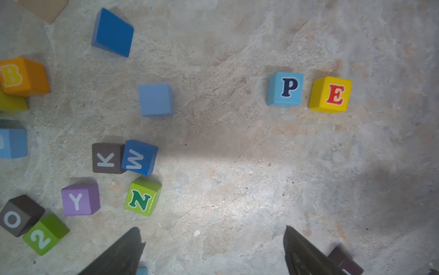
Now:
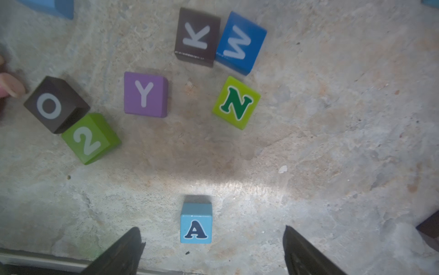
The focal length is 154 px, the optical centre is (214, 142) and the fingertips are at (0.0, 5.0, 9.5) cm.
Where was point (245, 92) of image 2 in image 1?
[144, 191]
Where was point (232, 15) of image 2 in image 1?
[128, 143]
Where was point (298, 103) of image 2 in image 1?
[196, 184]
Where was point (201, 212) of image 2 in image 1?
out of view
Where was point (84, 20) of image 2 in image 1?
[35, 154]
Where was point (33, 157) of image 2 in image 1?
[7, 251]
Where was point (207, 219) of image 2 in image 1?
out of view
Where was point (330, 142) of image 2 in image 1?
[228, 207]
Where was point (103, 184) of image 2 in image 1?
[60, 264]
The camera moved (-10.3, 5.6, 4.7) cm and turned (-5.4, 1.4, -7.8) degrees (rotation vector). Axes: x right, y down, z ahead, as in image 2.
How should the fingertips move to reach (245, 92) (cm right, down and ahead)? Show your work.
Match in image 1: (144, 191)
Lens distortion: small
With the camera's turn undone = (144, 191) rotated by (5.4, -1.4, 7.8) degrees = (136, 166)
Disparity in x = 136 − 245 = -109 px
Pixels from centre = 136 − 214 = -78 px
Depth = (focal length × move right − pixels from centre × move ahead) / disparity = (154 × (-10.3) − (-78) × 4.7) / (-109) = (-1586.2 − (-366.6)) / (-109) = -1219.6 / (-109) = 11.2 cm
Right of the camera = (x − centre x) × depth / focal length = (245 − 214) × 11.2 / 154 = 2.3 cm
Down from the camera = (y − centre y) × depth / focal length = (92 − 142) × 11.2 / 154 = -3.6 cm
From the fingertips = (right, down, depth) − fingertips = (2.3, -3.6, 11.2) − (0.0, 5.0, 9.5) = (2.3, -8.6, 1.7) cm
Would closing now pinch that exact spot? no
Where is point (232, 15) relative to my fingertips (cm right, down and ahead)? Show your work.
Match in image 1: (128, 143)
Lens distortion: small
With the camera's turn undone = (128, 143) rotated by (5.4, -1.4, 7.8) degrees = (124, 116)
Disparity in x = 124 − 232 = -108 px
Pixels from centre = 124 − 214 = -90 px
Depth = (focal length × move right − pixels from centre × move ahead) / disparity = (154 × (-10.3) − (-90) × 4.7) / (-108) = (-1586.2 − (-423)) / (-108) = -1163.2 / (-108) = 10.8 cm
Right of the camera ≈ 1.3 cm
Down from the camera ≈ -8.4 cm
From the fingertips = (right, down, depth) − fingertips = (1.3, -8.4, 10.8) − (0.0, 5.0, 9.5) = (1.3, -13.4, 1.3) cm
Would closing now pinch that exact spot? no
